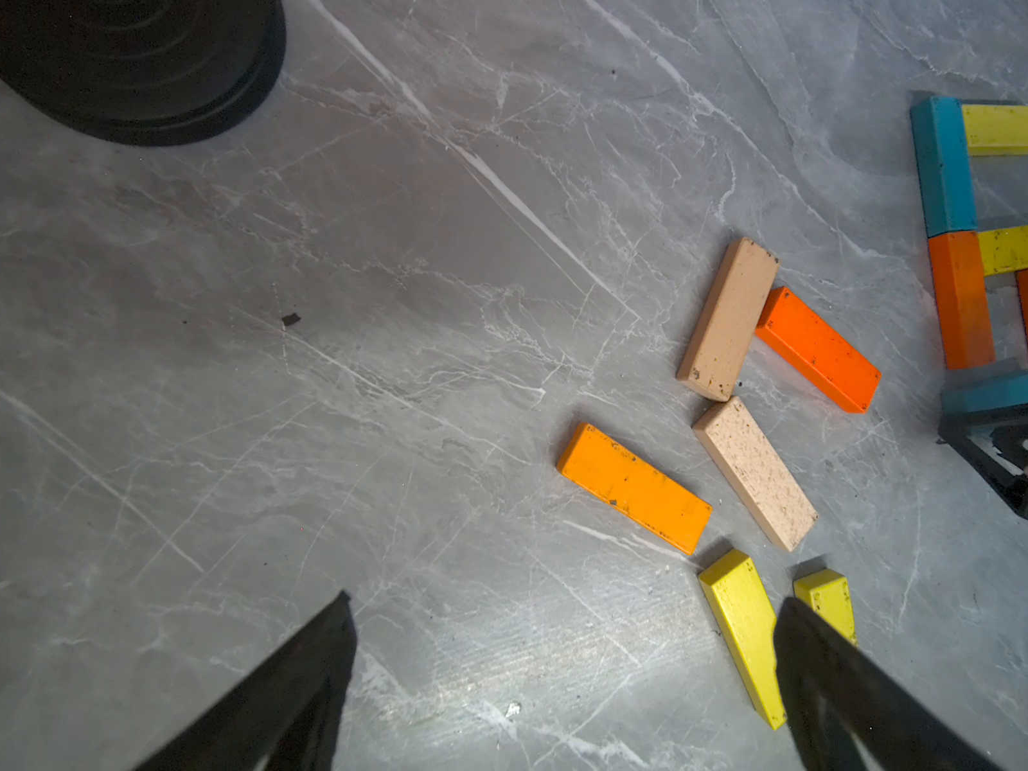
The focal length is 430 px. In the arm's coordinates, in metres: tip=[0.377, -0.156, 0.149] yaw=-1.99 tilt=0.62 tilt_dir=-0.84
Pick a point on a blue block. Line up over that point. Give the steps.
Blue block: pixel (944, 164)
Where the gripper would land: (498, 507)
Gap right in the image ≈ 0.305 m
Gap up in the image ≈ 0.207 m
Image right, in the arm's axes = (cos(yaw), sin(yaw)) = (cos(-1.99), sin(-1.99)) = (-0.407, -0.913)
Image up, in the arm's axes = (-sin(yaw), cos(yaw)) = (0.913, -0.407)
Move = gap right × image right + gap up × image up = 0.305 × (-0.407, -0.913) + 0.207 × (0.913, -0.407) = (0.065, -0.363) m
New position = tip + move = (0.377, -0.156) + (0.065, -0.363) = (0.442, -0.519) m
Distance to move = √(0.065² + (-0.363)²) = 0.369 m
Lined up already (within 0.02 m)? 0.369 ≥ 0.02, so no
